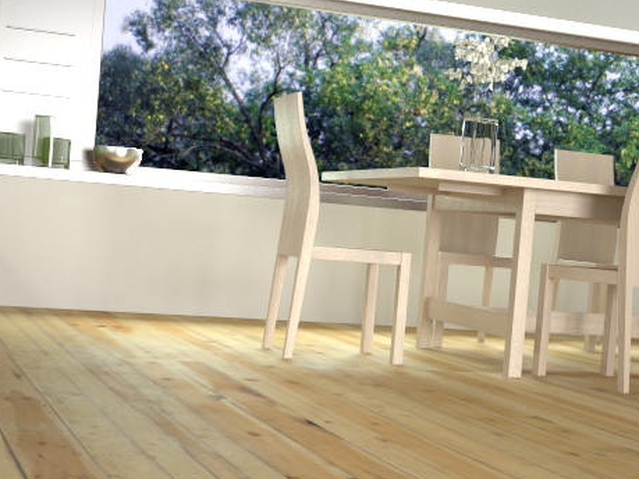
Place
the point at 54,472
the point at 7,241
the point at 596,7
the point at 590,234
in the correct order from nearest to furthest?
the point at 54,472 < the point at 7,241 < the point at 590,234 < the point at 596,7

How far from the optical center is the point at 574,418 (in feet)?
12.2

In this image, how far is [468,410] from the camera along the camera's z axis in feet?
12.2

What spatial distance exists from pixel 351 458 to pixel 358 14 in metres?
4.62

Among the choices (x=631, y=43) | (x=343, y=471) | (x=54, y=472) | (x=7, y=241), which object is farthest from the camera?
(x=631, y=43)

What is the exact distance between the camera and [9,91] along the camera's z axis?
6.35 metres

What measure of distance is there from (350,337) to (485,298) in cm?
78

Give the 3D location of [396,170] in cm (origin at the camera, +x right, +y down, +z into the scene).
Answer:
(29, -26, 466)

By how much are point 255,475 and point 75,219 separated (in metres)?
3.83

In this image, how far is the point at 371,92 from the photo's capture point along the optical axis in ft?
23.3

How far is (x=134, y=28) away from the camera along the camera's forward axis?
21.8 feet

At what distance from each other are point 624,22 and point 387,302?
216 centimetres

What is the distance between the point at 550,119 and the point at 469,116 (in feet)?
1.79

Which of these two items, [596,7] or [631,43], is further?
[631,43]

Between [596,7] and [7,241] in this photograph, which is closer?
[7,241]

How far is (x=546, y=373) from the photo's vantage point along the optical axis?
4.91 meters

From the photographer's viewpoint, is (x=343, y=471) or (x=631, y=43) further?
(x=631, y=43)

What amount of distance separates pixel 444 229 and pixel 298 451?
3.37 m

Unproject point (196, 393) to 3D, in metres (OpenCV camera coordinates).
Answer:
(-0.36, 0.45, 3.61)

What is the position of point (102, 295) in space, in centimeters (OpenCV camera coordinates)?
(-109, 28, 620)

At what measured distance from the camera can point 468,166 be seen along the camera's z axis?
5.08 m

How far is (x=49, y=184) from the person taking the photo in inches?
240

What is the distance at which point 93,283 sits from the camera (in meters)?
6.18
